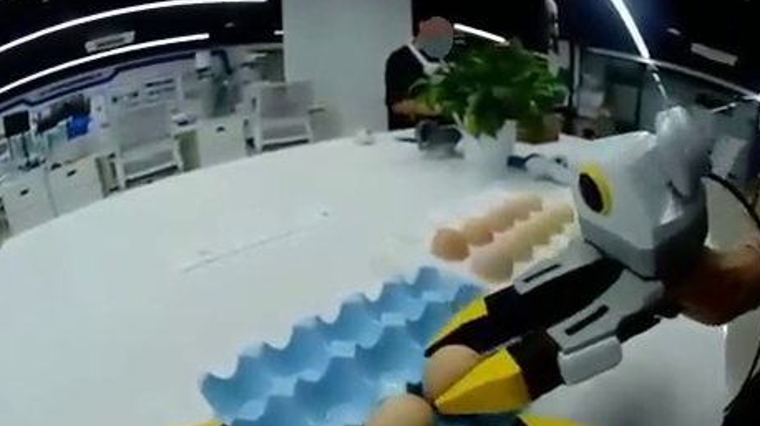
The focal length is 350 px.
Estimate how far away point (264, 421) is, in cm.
19.1
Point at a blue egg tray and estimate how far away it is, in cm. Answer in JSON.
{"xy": [297, 403], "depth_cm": 20.0}
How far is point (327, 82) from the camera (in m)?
3.084
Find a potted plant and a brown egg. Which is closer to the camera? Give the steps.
Potted plant: at (500, 90), depth ≈ 67.1 cm
Brown egg: at (452, 362), depth ≈ 18.6 cm
Compare the depths: 18.6 < 67.1
Closer: brown egg
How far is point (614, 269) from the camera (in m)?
0.169
